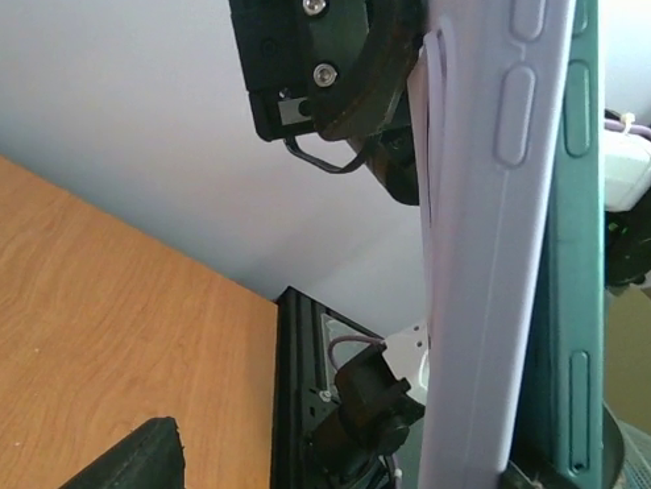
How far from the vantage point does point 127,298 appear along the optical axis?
0.581 m

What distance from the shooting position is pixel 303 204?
0.762 meters

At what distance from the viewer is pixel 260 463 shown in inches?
20.21

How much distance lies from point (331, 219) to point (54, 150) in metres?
0.398

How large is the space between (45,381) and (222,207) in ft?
1.225

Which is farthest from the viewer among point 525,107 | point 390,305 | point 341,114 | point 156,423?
point 390,305

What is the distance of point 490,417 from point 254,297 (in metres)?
0.693

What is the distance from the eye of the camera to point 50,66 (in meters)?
0.647

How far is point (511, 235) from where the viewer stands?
0.064 m

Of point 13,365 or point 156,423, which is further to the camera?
point 13,365

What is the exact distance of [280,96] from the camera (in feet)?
0.618

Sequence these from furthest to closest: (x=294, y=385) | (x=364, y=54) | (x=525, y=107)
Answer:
(x=294, y=385)
(x=364, y=54)
(x=525, y=107)

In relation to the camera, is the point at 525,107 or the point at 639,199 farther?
the point at 639,199

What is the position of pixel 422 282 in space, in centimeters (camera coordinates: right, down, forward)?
(15.8, 6.3, 84.8)

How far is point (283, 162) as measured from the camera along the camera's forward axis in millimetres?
728

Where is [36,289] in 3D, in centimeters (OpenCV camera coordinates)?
(-29.3, 4.5, 50.9)

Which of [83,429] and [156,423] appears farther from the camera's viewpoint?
[83,429]

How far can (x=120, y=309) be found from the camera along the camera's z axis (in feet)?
1.838

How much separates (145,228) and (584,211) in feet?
2.464

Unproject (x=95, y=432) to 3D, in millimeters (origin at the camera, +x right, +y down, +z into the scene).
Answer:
(-197, 161, 427)

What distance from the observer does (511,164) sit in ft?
0.204

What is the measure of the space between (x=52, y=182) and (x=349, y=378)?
0.510 m
